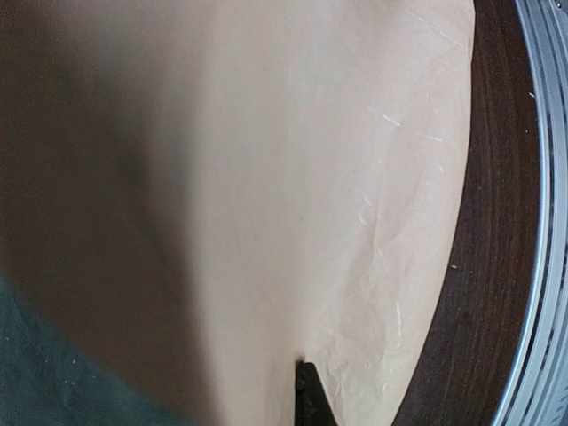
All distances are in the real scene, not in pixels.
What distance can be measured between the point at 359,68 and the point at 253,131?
58mm

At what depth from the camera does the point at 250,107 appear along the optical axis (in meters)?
0.110

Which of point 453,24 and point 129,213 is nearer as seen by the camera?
point 129,213

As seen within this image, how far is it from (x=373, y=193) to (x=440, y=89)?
0.072m

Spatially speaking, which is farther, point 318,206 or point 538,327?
point 538,327

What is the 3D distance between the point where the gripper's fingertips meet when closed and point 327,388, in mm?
26

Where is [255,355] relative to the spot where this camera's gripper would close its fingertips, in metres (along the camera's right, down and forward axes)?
(-0.016, 0.000, 0.018)

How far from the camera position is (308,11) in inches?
4.58

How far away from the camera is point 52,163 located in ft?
0.296

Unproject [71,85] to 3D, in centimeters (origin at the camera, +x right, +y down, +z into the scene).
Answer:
(-9.0, -5.6, 9.1)

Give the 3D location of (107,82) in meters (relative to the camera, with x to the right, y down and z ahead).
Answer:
(-0.073, -0.056, 0.095)

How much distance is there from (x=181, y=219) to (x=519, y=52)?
0.767 feet

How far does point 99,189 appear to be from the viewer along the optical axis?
0.314 ft

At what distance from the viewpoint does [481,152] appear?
13.0 cm

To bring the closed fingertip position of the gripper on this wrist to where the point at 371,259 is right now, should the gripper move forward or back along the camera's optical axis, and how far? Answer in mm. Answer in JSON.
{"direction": "forward", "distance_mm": 23}

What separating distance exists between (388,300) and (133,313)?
101 mm

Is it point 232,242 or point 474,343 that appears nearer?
point 232,242

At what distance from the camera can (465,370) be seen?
129mm

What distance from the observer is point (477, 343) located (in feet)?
0.429

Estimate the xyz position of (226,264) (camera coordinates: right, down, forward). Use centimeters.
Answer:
(-2.4, 1.6, 10.9)

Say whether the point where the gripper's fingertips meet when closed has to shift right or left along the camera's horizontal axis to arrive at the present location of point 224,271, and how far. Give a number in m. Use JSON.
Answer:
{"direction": "left", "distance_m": 0.026}

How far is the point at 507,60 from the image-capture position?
0.454 feet

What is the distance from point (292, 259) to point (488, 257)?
0.103 metres

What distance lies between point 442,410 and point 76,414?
0.601 ft

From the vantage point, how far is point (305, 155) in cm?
11.5
